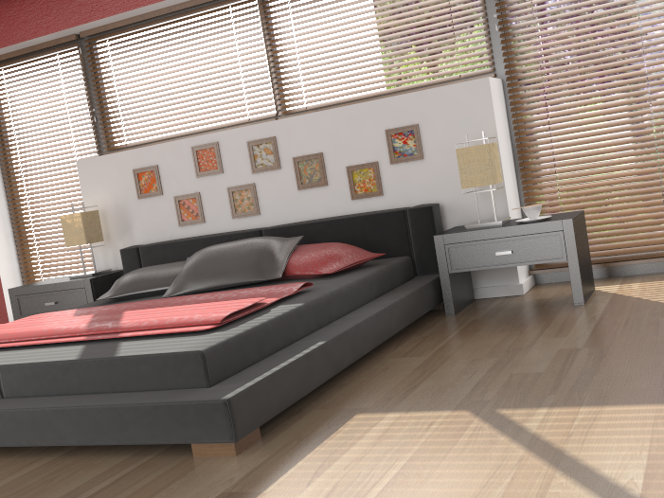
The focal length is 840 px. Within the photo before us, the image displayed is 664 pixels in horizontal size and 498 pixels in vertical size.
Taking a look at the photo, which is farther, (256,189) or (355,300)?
(256,189)

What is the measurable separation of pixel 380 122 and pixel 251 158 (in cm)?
87

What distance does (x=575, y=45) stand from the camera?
4578 millimetres

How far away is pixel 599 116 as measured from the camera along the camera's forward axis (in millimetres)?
4638

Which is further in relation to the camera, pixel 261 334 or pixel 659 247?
pixel 659 247

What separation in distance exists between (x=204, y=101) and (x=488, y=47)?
1926mm

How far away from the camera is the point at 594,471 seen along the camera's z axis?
6.64 feet

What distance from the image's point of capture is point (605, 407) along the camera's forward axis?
2.48 m

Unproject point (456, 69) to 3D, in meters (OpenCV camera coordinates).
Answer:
(0.72, -1.04, 4.88)

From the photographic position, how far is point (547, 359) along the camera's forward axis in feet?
10.3

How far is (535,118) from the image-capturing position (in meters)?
4.72

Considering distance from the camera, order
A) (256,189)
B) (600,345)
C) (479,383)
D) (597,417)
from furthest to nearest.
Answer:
(256,189), (600,345), (479,383), (597,417)

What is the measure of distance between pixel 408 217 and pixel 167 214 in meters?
1.74

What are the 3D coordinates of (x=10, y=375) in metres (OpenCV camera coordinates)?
(-1.19, 0.47, 3.11)

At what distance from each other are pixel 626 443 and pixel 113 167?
4.25 m

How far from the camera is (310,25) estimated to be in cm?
521

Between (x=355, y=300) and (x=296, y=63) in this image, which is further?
(x=296, y=63)

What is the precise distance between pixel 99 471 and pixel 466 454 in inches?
46.2

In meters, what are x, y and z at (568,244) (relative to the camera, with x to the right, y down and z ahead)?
(1.14, -0.02, 4.03)

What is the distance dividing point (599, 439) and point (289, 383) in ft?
3.53

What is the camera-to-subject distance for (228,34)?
17.9ft

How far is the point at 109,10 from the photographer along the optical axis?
558 cm

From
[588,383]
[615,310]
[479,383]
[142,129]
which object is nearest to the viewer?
[588,383]
